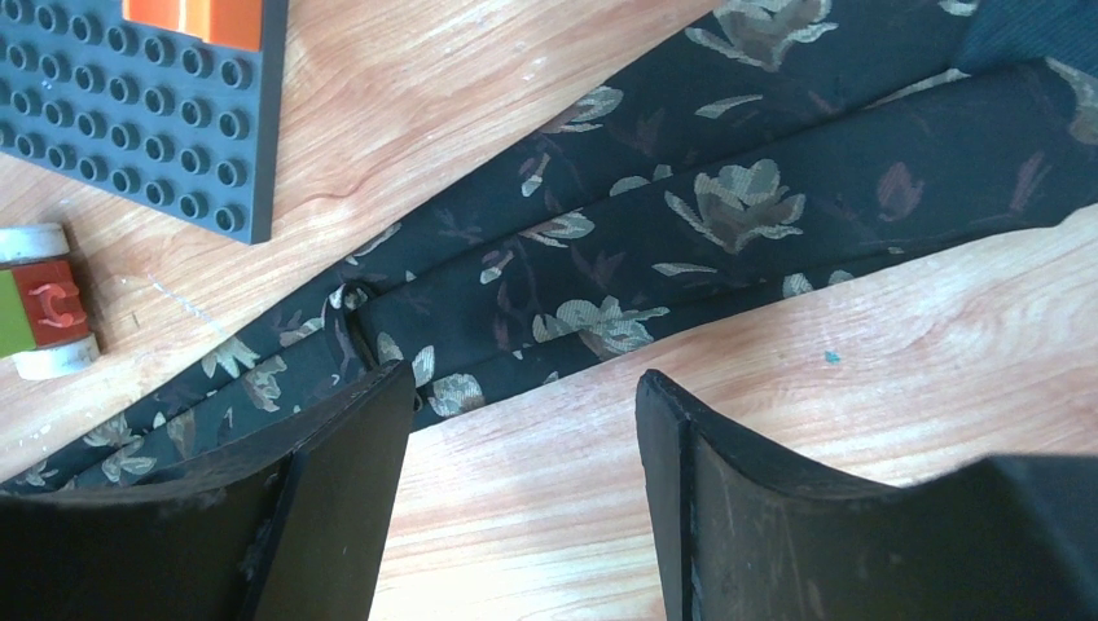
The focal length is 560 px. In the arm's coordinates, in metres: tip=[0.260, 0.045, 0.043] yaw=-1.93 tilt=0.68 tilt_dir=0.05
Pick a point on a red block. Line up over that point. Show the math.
Red block: pixel (43, 278)
Spot straight below the gripper: (549, 346)
Error right in the picture ≈ -0.207 m
Error up in the picture ≈ 0.013 m
Picture right, in the arm's axes = (cos(yaw), sin(yaw)) = (cos(-1.93), sin(-1.93)) = (-0.352, -0.936)
Picture up, in the arm's axes = (-sin(yaw), cos(yaw)) = (0.936, -0.352)
Move = error right × picture right + error up × picture up = -0.207 × (-0.352, -0.936) + 0.013 × (0.936, -0.352) = (0.085, 0.189) m
New position = tip + move = (0.260, 0.045) + (0.085, 0.189) = (0.345, 0.234) m
Distance to move = √(0.085² + 0.189²) = 0.207 m
Lined up to begin with (within 0.02 m)? 0.207 ≥ 0.02, so no
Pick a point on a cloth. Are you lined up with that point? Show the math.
Cloth: pixel (794, 154)
Spot straight below the gripper: (549, 346)
Error right in the picture ≈ 0.063 m
Error up in the picture ≈ 0.056 m
Picture right, in the arm's axes = (cos(yaw), sin(yaw)) = (cos(-1.93), sin(-1.93)) = (-0.352, -0.936)
Picture up, in the arm's axes = (-sin(yaw), cos(yaw)) = (0.936, -0.352)
Move = error right × picture right + error up × picture up = 0.063 × (-0.352, -0.936) + 0.056 × (0.936, -0.352) = (0.030, -0.079) m
New position = tip + move = (0.260, 0.045) + (0.030, -0.079) = (0.290, -0.034) m
Distance to move = √(0.030² + (-0.079)²) = 0.085 m
Lined up (within 0.02 m)? 0.085 ≥ 0.02, so no
